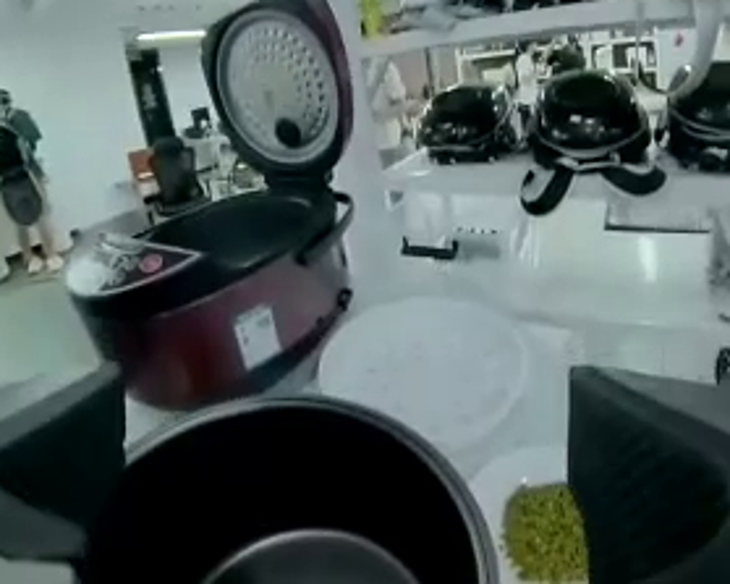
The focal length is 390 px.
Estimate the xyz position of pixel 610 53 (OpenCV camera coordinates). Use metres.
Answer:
(3.672, -3.190, 4.549)

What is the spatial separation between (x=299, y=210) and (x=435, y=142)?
0.817 m

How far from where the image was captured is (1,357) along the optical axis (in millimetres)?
1850

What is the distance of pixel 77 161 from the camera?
3.530m

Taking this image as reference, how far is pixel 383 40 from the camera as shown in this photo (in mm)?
986

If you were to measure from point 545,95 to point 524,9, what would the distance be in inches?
12.24

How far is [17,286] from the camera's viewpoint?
2.728 m

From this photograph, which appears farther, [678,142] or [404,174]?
[404,174]

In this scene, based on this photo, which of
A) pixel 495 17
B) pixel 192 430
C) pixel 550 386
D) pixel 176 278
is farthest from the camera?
pixel 495 17

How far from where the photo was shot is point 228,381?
0.404 m

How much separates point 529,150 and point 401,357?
1.010 meters

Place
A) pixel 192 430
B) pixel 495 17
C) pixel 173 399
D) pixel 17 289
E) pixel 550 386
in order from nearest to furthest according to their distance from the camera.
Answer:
pixel 192 430 < pixel 173 399 < pixel 550 386 < pixel 495 17 < pixel 17 289

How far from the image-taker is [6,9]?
92.79 inches

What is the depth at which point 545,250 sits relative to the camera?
4.814 ft

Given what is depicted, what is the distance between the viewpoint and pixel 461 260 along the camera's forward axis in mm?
1353

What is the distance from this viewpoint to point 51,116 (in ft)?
10.333

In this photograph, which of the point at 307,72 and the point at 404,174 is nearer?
the point at 307,72

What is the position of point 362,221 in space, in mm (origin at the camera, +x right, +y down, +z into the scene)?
(-7, -232, 1304)

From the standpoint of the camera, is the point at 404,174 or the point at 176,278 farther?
the point at 404,174

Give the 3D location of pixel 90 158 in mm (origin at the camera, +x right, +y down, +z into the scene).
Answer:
(-3082, -1343, 3641)

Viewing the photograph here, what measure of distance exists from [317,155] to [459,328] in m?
0.310

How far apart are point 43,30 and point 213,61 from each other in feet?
14.569

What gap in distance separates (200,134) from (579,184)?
632.9cm
